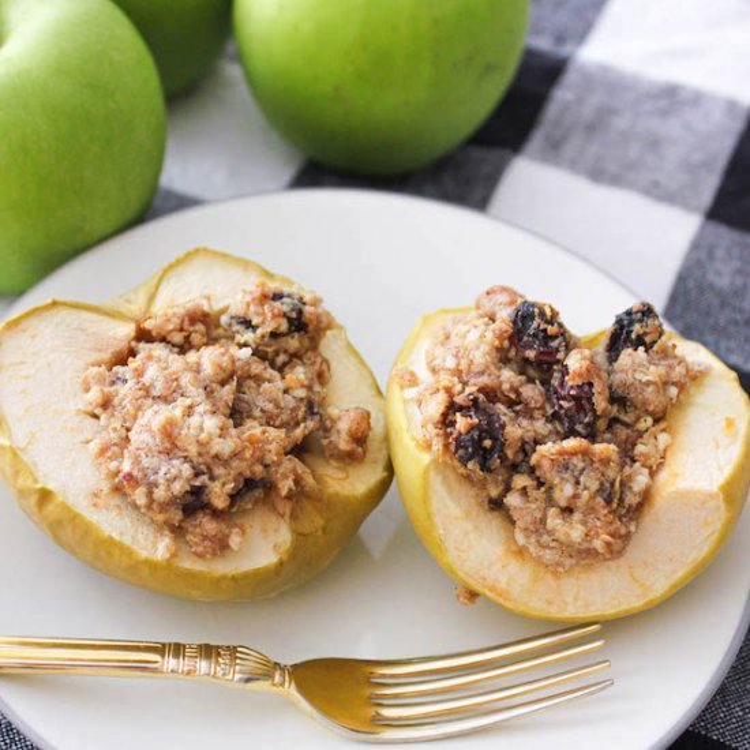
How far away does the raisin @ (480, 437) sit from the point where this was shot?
0.321 metres
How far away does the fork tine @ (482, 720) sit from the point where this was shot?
0.319 metres
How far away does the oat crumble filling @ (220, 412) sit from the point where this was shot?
0.331 metres
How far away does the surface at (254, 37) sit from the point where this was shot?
0.424 metres
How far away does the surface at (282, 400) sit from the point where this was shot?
0.340 metres
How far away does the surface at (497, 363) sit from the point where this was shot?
0.335 metres
